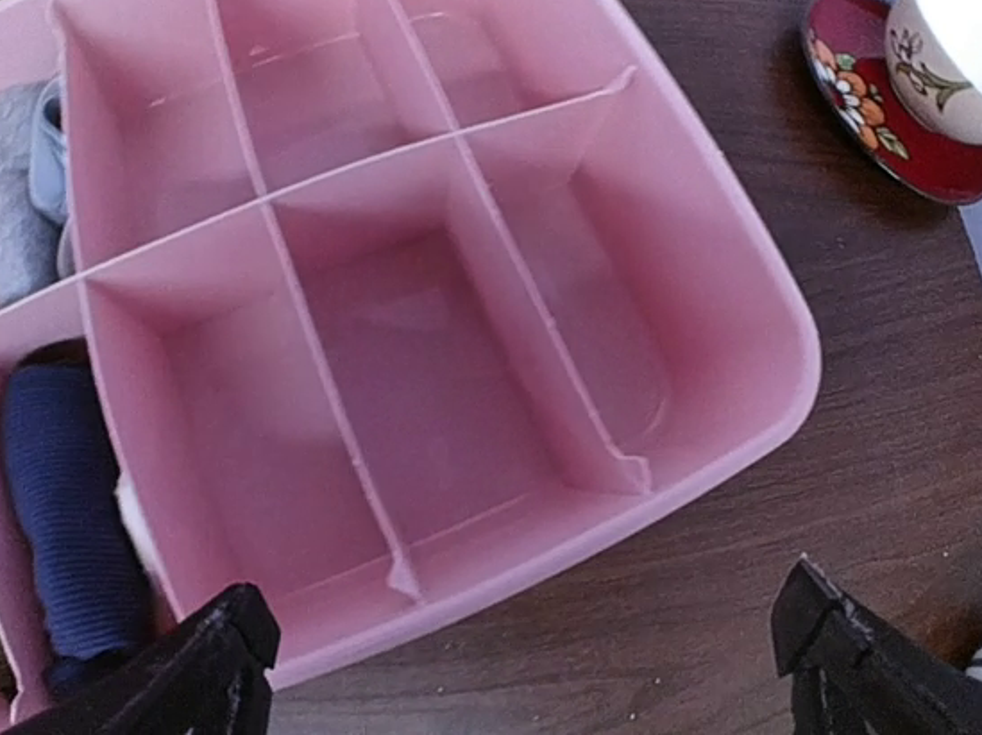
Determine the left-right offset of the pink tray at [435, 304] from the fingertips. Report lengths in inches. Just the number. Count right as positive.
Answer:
-1.3
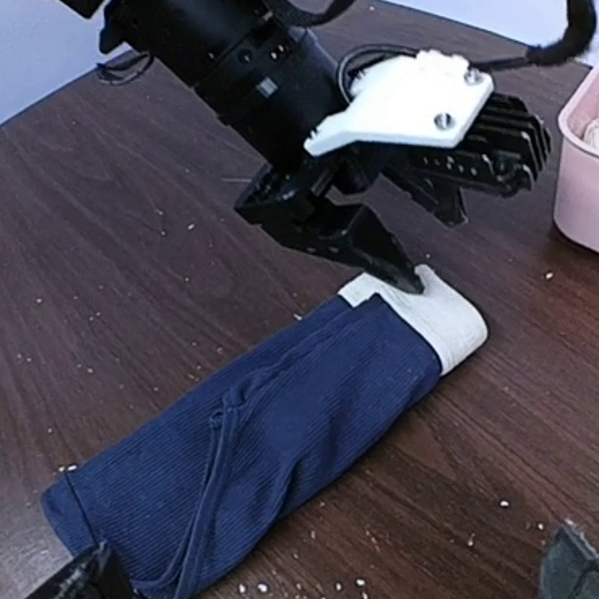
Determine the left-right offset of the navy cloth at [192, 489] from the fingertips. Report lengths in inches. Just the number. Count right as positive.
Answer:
-2.8
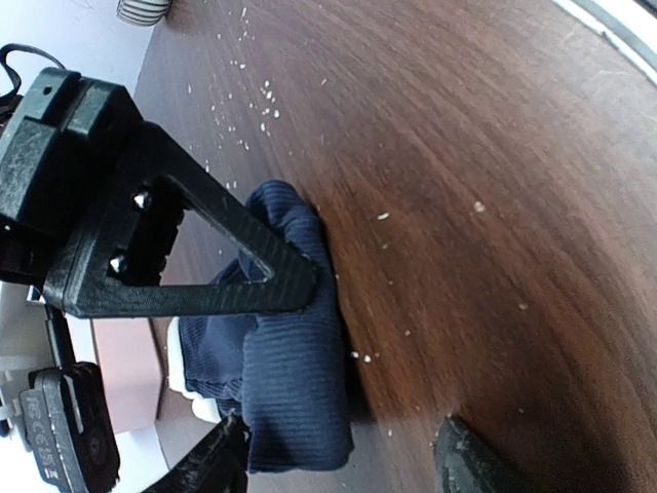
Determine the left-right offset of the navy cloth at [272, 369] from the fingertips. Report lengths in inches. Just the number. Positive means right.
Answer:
-0.9
